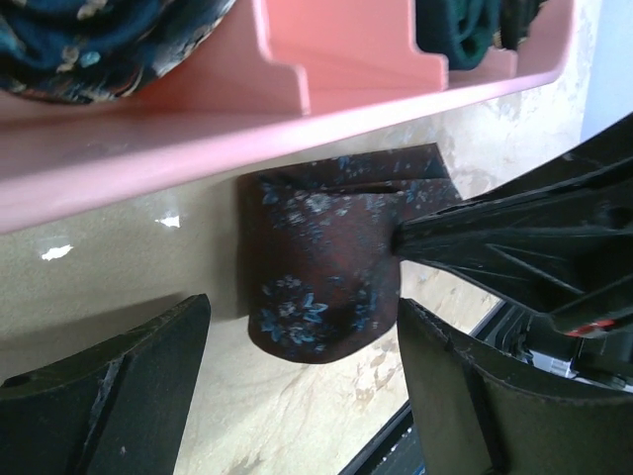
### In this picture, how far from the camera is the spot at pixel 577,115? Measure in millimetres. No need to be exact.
roughly 592 mm

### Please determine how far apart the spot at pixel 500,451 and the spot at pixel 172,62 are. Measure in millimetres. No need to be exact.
roughly 98 mm

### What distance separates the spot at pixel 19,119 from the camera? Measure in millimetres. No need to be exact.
roughly 102 mm

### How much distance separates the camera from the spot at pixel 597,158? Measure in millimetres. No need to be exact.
roughly 142 mm

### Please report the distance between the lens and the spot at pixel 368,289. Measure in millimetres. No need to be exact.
roughly 154 mm

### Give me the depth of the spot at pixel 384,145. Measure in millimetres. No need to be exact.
roughly 232 mm

